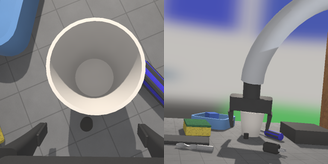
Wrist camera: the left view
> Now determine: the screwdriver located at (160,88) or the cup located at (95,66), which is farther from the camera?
The cup is further.
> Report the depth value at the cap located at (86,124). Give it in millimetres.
The camera is 167mm from the cap located at (86,124).
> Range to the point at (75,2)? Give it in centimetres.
20.2cm.
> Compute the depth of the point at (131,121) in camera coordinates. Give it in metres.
It's roughly 0.178m from the lens.
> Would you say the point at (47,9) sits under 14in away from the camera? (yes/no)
Yes.
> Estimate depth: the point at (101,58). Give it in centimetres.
That's 18.2cm.
